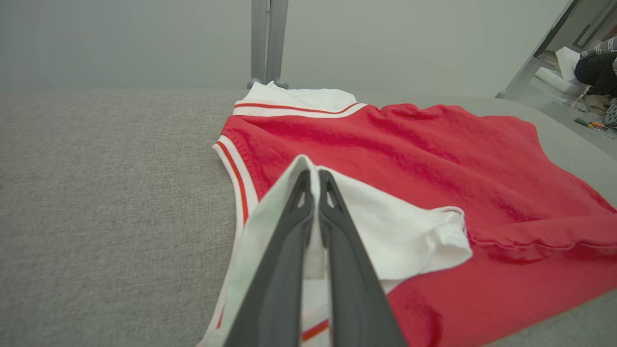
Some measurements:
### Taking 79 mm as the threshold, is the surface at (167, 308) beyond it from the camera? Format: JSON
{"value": true}

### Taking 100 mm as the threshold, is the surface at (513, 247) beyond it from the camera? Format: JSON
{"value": true}

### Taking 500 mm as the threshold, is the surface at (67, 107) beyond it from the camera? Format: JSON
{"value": false}

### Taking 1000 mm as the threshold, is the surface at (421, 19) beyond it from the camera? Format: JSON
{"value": false}

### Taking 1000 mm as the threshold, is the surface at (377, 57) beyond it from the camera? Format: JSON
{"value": false}

